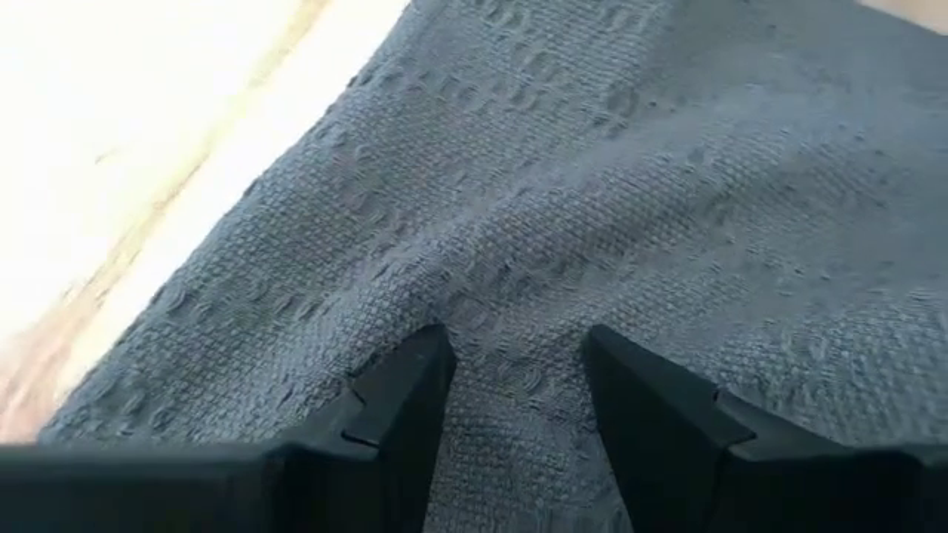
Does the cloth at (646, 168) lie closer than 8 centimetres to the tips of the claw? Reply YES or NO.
YES
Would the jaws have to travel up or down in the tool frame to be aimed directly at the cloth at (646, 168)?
up
